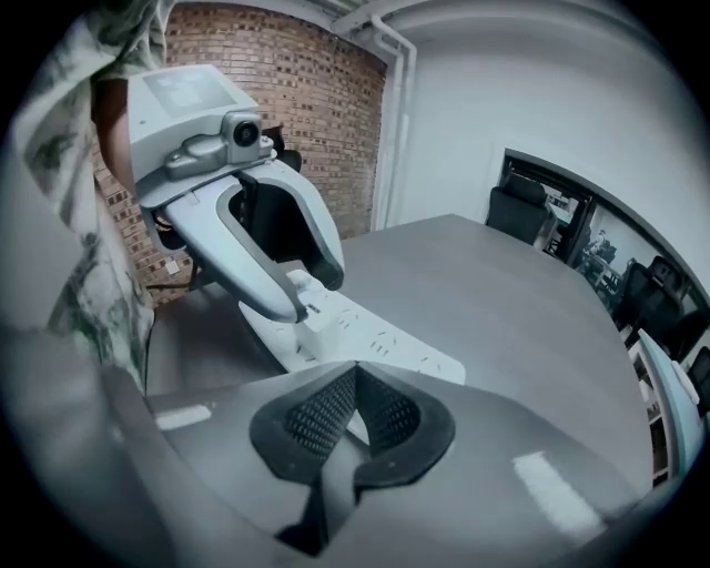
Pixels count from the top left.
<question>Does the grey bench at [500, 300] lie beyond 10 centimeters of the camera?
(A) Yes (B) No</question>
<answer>A</answer>
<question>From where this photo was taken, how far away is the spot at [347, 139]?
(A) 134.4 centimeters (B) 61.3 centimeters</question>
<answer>A</answer>
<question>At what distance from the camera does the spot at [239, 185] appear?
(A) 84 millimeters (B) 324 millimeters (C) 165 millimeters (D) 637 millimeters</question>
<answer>A</answer>
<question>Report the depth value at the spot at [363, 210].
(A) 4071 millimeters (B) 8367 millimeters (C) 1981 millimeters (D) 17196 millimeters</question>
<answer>C</answer>
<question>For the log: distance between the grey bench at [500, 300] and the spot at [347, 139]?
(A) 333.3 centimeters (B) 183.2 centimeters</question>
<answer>B</answer>
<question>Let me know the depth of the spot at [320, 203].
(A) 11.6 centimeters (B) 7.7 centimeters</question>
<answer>A</answer>
